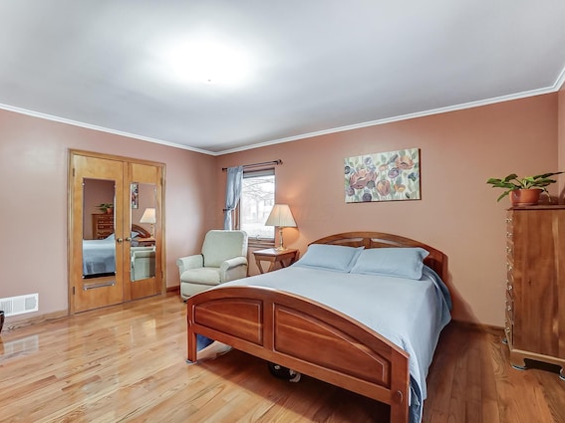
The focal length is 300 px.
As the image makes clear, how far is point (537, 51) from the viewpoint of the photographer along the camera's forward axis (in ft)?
7.50

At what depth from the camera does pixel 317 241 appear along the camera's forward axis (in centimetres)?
427

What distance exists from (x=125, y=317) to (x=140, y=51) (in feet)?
9.84

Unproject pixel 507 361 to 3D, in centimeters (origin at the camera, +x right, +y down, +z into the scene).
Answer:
(185, 124, 258)

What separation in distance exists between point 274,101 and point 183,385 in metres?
2.64

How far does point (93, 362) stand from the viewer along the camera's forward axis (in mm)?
2471

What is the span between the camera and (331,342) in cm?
187

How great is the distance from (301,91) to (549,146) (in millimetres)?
2394

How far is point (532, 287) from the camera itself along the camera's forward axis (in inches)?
97.1

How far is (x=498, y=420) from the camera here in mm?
1859

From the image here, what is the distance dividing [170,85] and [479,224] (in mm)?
3347

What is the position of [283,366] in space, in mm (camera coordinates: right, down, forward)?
(4, 1091, 2141)

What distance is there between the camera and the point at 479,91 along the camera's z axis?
2964 mm

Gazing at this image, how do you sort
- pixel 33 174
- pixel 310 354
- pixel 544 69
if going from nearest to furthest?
pixel 310 354
pixel 544 69
pixel 33 174

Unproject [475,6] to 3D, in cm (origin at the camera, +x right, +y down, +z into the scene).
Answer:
(108, -116, 176)

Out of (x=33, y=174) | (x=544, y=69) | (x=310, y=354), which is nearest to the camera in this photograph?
(x=310, y=354)

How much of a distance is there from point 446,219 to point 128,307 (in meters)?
4.12

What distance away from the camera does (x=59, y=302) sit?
11.7ft

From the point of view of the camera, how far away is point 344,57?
2.28m

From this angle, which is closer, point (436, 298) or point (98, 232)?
point (436, 298)

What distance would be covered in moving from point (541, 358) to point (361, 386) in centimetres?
167

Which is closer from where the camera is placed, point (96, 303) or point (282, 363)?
point (282, 363)
